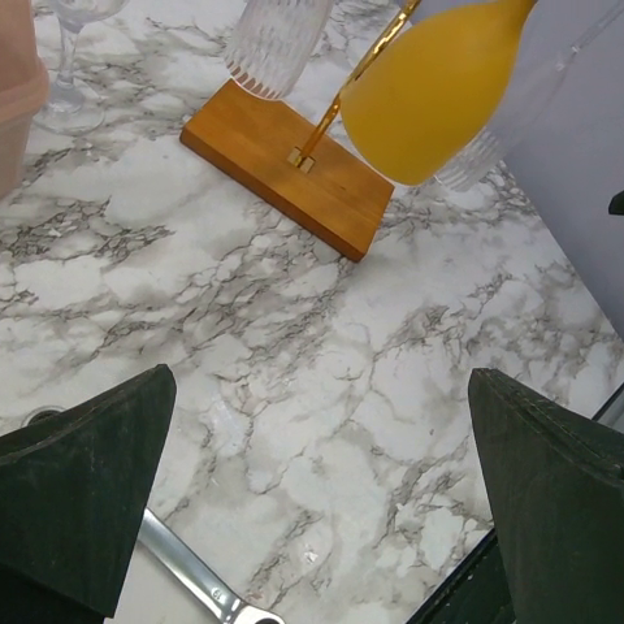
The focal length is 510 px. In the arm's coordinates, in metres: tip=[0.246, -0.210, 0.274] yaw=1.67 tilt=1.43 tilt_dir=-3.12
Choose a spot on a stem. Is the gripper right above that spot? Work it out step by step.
Stem: at (69, 29)
Going straight down, the gripper lands at: (144, 515)
Gap right in the picture ~ -0.135 m
Gap up in the picture ~ 0.317 m
Picture right, in the arm's axes = (cos(yaw), sin(yaw)) = (cos(1.67), sin(1.67)) = (-0.099, 0.995)
Picture up, in the arm's axes = (-sin(yaw), cos(yaw)) = (-0.995, -0.099)
Move = gap right * picture right + gap up * picture up = -0.135 * (-0.099, 0.995) + 0.317 * (-0.995, -0.099) = (-0.302, -0.166) m
Target = tip + move = (0.246, -0.210) + (-0.302, -0.166) = (-0.056, -0.376) m
Length of the move = sqrt((-0.302)**2 + (-0.166)**2) = 0.345 m
Lined up (within 0.02 m)? 0.345 >= 0.02, so no
